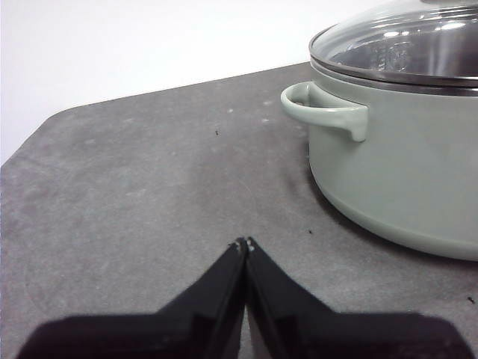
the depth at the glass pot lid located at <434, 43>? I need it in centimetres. Judging by eye, the glass pot lid located at <434, 43> is 34.4 cm from the camera.
